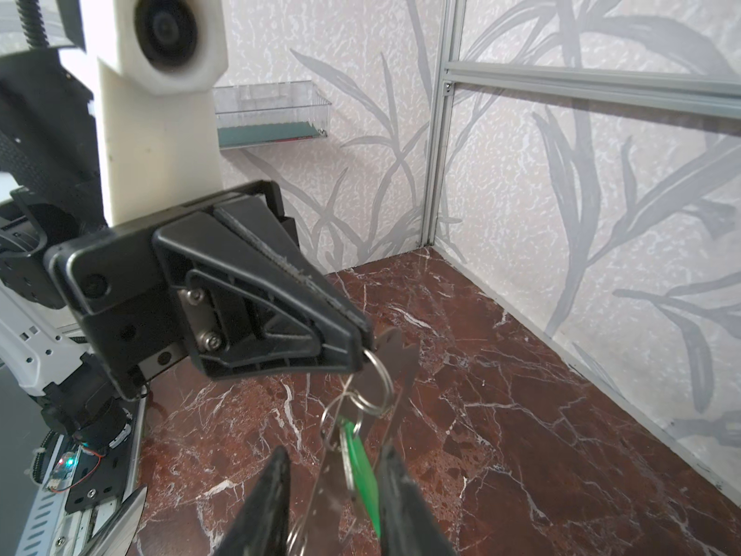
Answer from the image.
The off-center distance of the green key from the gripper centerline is 1cm right.
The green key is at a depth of 8cm.
